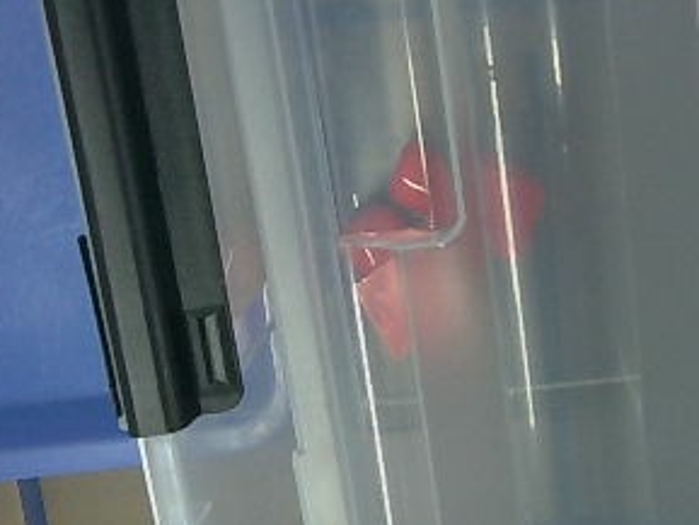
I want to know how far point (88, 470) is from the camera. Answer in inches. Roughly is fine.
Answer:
19 inches
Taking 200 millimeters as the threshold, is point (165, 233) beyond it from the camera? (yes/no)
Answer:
Yes
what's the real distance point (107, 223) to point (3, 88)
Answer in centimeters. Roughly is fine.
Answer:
19 centimeters
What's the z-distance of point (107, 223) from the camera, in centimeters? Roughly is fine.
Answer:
30 centimeters
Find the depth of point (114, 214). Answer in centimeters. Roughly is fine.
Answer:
30 centimeters
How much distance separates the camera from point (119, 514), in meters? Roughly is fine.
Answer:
0.51 meters
